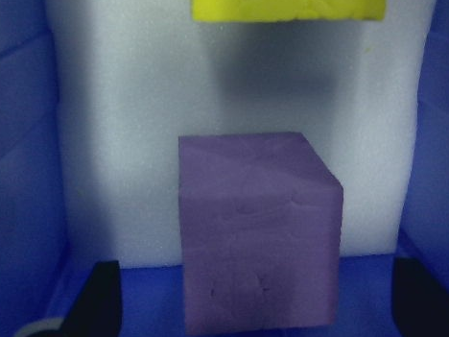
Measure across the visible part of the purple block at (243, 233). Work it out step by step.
Actual size ≈ 5.7 cm
Edge pixels: (181, 236), (340, 230)
Size in the image = √((340 − 181)² + (236 − 230)²) = 159 px
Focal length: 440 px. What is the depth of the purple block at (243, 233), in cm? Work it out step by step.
Distance from the camera = focal length × actual size ÷ size in the image = 440 × 5.7 ÷ 159 = 15.8 cm
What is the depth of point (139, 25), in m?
0.190
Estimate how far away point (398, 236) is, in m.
0.231
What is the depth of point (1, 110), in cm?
15.6
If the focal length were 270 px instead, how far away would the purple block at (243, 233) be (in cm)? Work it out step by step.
Distance from the camera = focal length × actual size ÷ size in the image = 270 × 5.7 ÷ 159 = 9.7 cm
